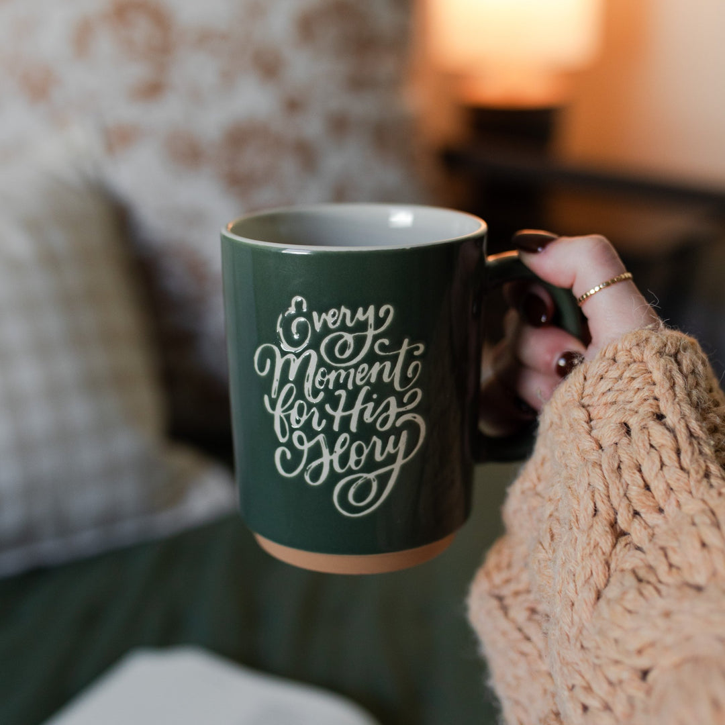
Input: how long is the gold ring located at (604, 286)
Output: about 1.9 centimetres
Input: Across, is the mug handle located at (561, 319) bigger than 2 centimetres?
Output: yes
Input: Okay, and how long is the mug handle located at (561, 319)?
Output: about 6.9 centimetres
